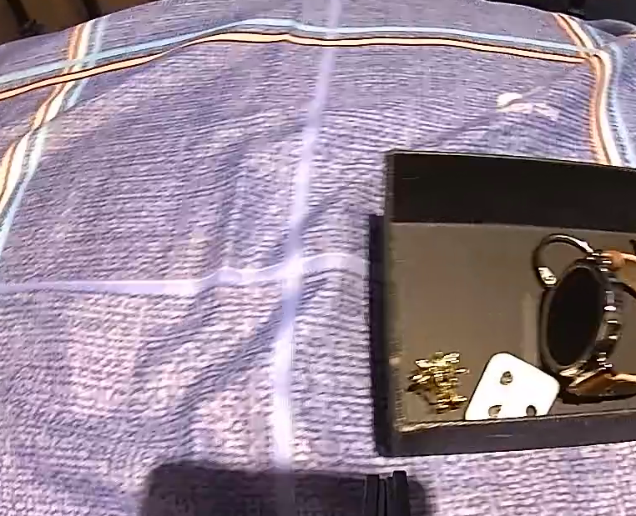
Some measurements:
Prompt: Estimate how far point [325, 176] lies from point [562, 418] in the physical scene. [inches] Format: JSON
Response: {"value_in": 5.3}

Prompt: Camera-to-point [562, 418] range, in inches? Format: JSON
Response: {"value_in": 4.7}

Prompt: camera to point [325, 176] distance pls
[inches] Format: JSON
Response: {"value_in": 8.4}

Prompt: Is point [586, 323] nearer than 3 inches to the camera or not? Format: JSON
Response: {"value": false}

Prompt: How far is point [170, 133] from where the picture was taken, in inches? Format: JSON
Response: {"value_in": 9.4}

